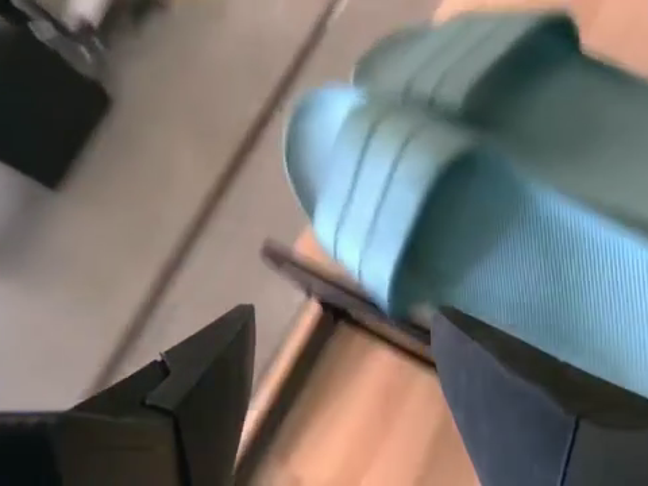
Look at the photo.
Which of the two, the spot at (x=4, y=316) or the spot at (x=362, y=435), is further from the camera? -> the spot at (x=4, y=316)
The spot at (x=103, y=327) vs the spot at (x=498, y=443): is the first one farther from the camera? (Y/N) -> Y
Checking: how far is the spot at (x=205, y=384) from my camera right now? -> approx. 0.07 m
Say the depth of the spot at (x=72, y=332). -> approx. 1.96 m
what is distance of the spot at (x=35, y=168) to the camera -> approx. 2.18 m
Not the pixel distance, the real one: how far is the spot at (x=72, y=332) from the spot at (x=35, y=168)? -> approx. 0.89 m
